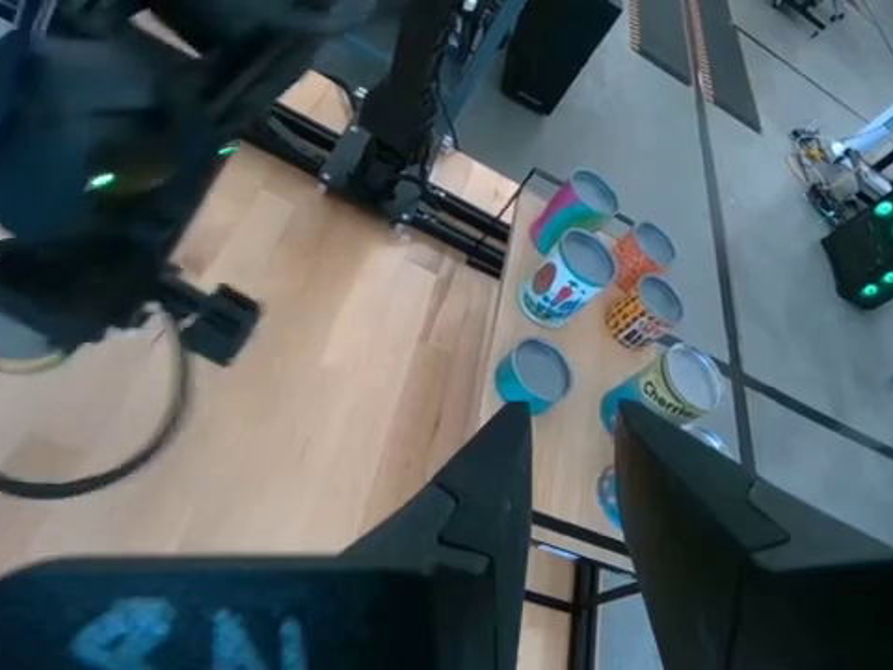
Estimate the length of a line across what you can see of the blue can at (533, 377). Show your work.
Physical size: about 6.0 cm
Opposite edges: (508, 352), (557, 401)
Apparent size = sqrt((557 - 508)^2 + (401 - 352)^2) = 69 px
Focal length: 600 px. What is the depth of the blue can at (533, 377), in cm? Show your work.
Distance = focal length * physical size / apparent size = 600 * 6.0 / 69 = 52.2 cm
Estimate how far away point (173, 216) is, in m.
0.313
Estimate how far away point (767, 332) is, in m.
2.897
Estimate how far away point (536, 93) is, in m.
2.821
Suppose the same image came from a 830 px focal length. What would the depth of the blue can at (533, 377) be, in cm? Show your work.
Distance = focal length * physical size / apparent size = 830 * 6.0 / 69 = 72.2 cm
